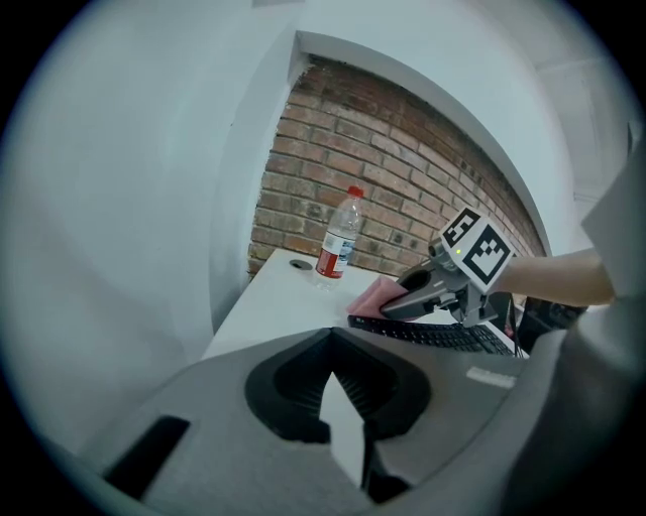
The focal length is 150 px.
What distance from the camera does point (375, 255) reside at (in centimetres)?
54.7

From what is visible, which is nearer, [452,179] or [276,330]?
[276,330]

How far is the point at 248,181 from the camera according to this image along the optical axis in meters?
0.376

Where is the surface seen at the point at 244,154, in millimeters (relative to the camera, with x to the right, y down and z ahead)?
(-202, -253, 306)

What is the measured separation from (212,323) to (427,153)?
909 millimetres

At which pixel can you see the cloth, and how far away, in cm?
(371,297), 21.5 cm

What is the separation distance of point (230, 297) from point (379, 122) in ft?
2.518

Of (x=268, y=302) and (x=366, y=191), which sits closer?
(x=268, y=302)

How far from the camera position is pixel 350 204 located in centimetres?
28.9

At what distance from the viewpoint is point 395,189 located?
1.565 feet

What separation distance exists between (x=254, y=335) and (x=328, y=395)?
0.372ft

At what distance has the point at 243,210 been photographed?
15.85 inches

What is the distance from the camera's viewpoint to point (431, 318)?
325mm

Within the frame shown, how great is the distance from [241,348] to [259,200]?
0.428 m

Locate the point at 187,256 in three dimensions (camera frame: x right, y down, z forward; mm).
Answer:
(-273, -1, 236)

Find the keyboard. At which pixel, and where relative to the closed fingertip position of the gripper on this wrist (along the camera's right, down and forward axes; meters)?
[435, 334], offset (0.191, 0.088, 0.116)

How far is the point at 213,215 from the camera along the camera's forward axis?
27.6 cm

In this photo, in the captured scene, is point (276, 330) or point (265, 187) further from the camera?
point (265, 187)

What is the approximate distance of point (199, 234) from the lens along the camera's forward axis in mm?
254
